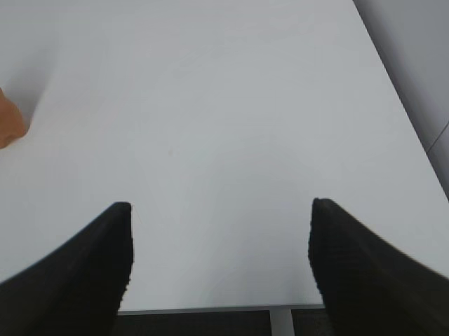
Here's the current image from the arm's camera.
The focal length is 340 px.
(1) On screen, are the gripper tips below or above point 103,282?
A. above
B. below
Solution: A
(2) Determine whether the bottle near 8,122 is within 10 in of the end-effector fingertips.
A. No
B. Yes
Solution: A
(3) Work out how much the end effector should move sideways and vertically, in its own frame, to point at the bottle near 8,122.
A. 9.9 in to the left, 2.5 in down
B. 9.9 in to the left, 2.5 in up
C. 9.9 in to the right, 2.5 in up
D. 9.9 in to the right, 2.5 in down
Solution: A
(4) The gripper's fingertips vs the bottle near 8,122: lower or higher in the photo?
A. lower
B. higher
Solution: A
